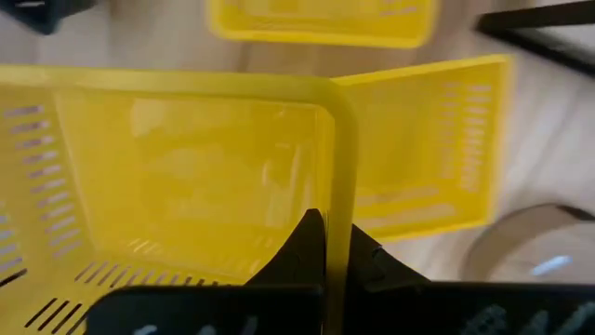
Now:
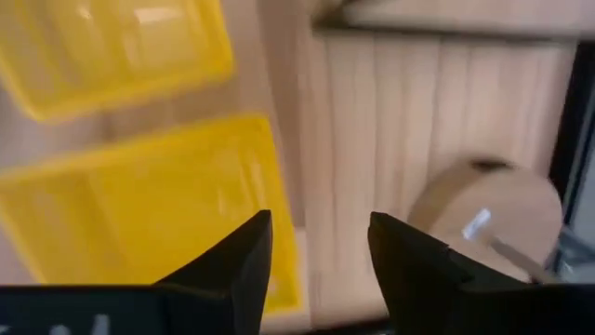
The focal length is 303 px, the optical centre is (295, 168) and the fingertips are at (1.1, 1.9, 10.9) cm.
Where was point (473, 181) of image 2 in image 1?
[567, 225]
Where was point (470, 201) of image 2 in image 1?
[557, 243]
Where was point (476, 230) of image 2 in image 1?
[549, 271]
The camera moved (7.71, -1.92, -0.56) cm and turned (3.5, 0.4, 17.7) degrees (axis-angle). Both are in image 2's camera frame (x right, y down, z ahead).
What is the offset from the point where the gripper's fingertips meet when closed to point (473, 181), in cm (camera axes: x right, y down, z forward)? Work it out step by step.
Same point in image 1: (567, 225)
Lens distortion: small
Without the rotation = (567, 225) rotated by (-3.5, -0.4, -17.7) degrees = (572, 158)
Disparity in x = 572 - 473 = 99 px
Pixels from centre = 572 - 295 = 277 px
Depth = (focal length · move right - pixels from centre · move ahead) / disparity = (303 · 7.71 - 277 · (-0.56)) / 99 = (2336.13 - (-155.12)) / 99 = 2491.25 / 99 = 25.2 cm
Right of the camera ≈ 14.9 cm
Down from the camera ≈ 1.2 cm
From the fingertips = (right, down, depth) - fingertips = (14.9, 1.2, 25.2) - (1.1, 1.9, 10.9) = (13.8, -0.7, 14.3) cm
Between the fingers? no
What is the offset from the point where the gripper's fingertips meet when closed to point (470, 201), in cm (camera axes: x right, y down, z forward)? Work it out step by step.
Same point in image 1: (557, 243)
Lens distortion: small
Without the rotation = (557, 243) rotated by (-3.5, -0.4, -17.7) degrees = (569, 178)
Disparity in x = 569 - 470 = 99 px
Pixels from centre = 569 - 295 = 274 px
Depth = (focal length · move right - pixels from centre · move ahead) / disparity = (303 · 7.71 - 274 · (-0.56)) / 99 = (2336.13 - (-153.44)) / 99 = 2489.57 / 99 = 25.1 cm
Right of the camera ≈ 14.6 cm
Down from the camera ≈ 2.8 cm
From the fingertips = (right, down, depth) - fingertips = (14.6, 2.8, 25.1) - (1.1, 1.9, 10.9) = (13.5, 0.9, 14.2) cm
Between the fingers? no
